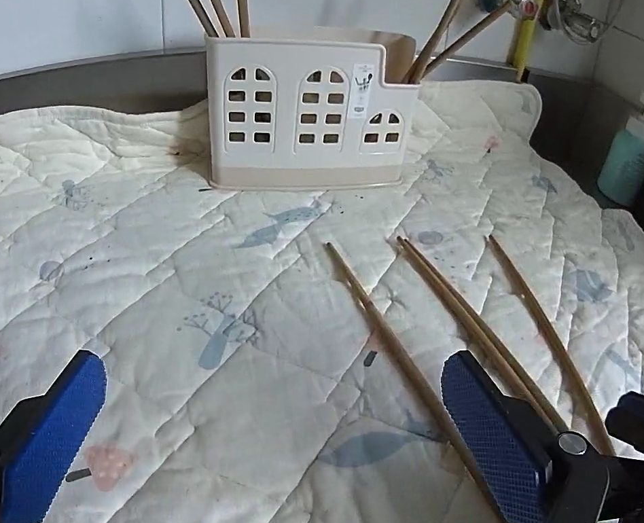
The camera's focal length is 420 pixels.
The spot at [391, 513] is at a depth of 0.18 metres.
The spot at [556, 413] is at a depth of 0.23 metres.
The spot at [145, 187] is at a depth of 0.37 metres.
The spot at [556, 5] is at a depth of 0.42 metres.
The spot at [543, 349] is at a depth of 0.27 metres.
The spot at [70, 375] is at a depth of 0.09 metres.
